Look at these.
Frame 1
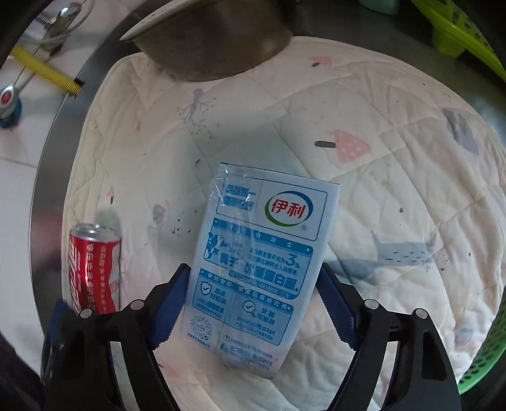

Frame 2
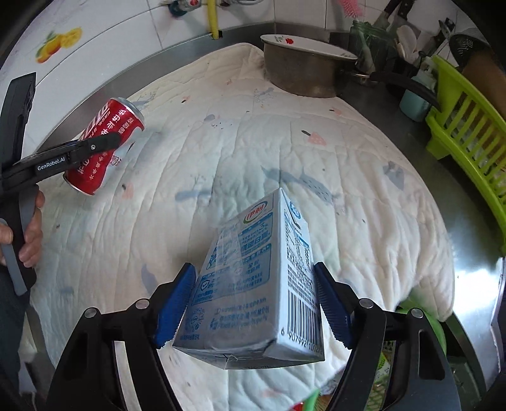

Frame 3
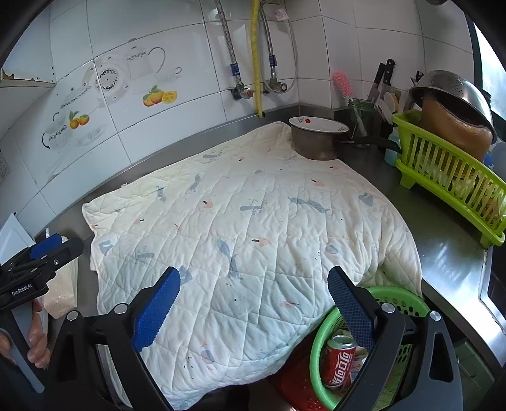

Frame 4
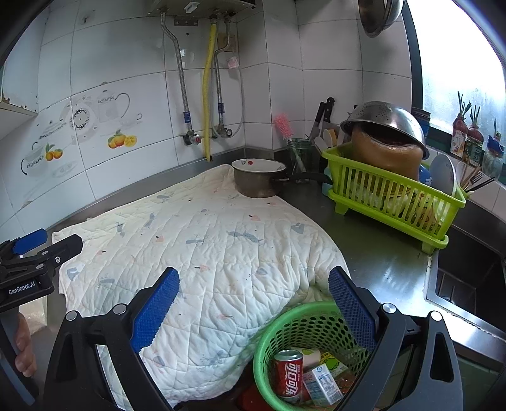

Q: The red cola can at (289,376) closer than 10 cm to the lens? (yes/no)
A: no
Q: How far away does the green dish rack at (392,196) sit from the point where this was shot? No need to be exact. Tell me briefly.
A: 40 cm from the camera.
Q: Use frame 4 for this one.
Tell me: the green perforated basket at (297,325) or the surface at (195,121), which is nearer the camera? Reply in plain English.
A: The green perforated basket at (297,325), by the look of it.
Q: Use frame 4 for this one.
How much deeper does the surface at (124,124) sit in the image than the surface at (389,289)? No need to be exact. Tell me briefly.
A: 16 cm more distance.
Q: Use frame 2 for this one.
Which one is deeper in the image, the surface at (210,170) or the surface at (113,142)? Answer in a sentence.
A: That would be the surface at (210,170).
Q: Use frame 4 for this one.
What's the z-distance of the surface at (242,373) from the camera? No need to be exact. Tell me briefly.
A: Close to 40 cm.
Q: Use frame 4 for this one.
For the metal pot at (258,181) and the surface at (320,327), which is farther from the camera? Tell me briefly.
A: Probably the metal pot at (258,181).
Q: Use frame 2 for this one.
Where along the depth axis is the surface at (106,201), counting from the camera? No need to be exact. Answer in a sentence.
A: It's about 23 cm away.
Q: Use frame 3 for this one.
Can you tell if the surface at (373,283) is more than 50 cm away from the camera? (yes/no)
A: no
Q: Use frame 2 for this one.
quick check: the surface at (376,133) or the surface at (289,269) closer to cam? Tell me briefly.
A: Should be the surface at (289,269).
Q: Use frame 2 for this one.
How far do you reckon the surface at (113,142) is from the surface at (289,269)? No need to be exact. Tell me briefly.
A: Approximately 21 cm.
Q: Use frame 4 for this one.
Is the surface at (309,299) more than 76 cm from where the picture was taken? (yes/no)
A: no
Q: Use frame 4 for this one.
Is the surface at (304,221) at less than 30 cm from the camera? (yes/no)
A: no
